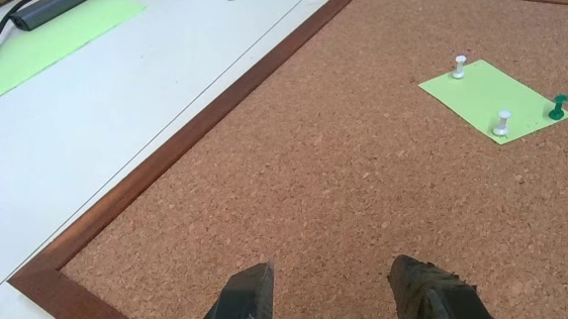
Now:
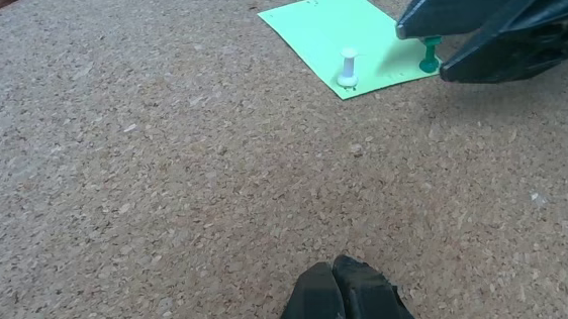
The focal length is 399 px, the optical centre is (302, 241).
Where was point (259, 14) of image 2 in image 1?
[419, 85]
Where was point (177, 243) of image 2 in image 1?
[425, 243]
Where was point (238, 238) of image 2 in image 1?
[461, 238]
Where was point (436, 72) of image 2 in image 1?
[562, 118]
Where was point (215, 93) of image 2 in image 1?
[411, 147]
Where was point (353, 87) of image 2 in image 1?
[505, 135]
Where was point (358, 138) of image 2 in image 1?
[518, 171]
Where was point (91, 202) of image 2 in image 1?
[362, 222]
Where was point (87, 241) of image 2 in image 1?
[370, 245]
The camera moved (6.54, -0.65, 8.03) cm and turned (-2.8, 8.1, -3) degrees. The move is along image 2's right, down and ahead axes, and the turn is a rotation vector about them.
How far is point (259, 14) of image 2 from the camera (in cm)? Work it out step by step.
Same point in image 1: (419, 85)
Lens distortion: small
With the camera's turn undone = (419, 85) rotated by (2.8, -8.1, 3) degrees = (370, 72)
Disparity in x = 370 − 259 = 111 px
Pixels from centre = 370 − 302 = 68 px
Depth = (focal length × move right − pixels from centre × move ahead) / disparity = (399 × 6.54 − 68 × 8.03) / 111 = (2609.46 − 546.04) / 111 = 2063.42 / 111 = 18.6 cm
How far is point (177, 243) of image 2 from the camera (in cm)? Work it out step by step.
Same point in image 1: (425, 243)
Lens distortion: small
With the camera's turn undone = (425, 243) rotated by (2.8, -8.1, 3) degrees = (366, 229)
Disparity in x = 366 − 177 = 189 px
Pixels from centre = 366 − 302 = 64 px
Depth = (focal length × move right − pixels from centre × move ahead) / disparity = (399 × 6.54 − 64 × 8.03) / 189 = (2609.46 − 513.92) / 189 = 2095.54 / 189 = 11.1 cm
